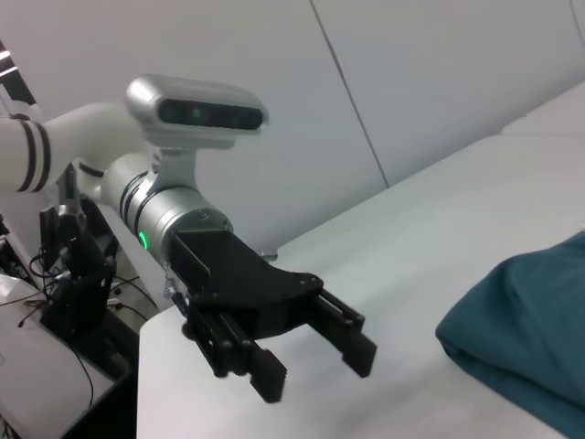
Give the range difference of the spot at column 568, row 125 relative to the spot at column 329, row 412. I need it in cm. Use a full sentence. The offset in depth of the spot at column 568, row 125 relative to the spot at column 329, row 412 is 34 centimetres.
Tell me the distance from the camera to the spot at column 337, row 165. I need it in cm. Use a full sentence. The spot at column 337, row 165 is at a depth of 87 centimetres.
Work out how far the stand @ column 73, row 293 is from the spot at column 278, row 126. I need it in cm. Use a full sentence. Between the stand @ column 73, row 293 and the spot at column 278, row 126, the distance is 101 centimetres.
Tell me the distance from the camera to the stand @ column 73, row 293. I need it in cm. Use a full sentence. The range from the camera to the stand @ column 73, row 293 is 157 centimetres.
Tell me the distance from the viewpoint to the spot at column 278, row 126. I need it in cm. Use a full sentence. The distance from the camera to the spot at column 278, row 126 is 83 centimetres.
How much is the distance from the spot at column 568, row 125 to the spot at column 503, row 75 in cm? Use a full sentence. The spot at column 503, row 75 lies at a distance from the spot at column 568, row 125 of about 18 centimetres.
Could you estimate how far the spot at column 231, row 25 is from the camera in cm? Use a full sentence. The photo places the spot at column 231, row 25 at a depth of 78 centimetres.
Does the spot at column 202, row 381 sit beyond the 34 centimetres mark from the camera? yes
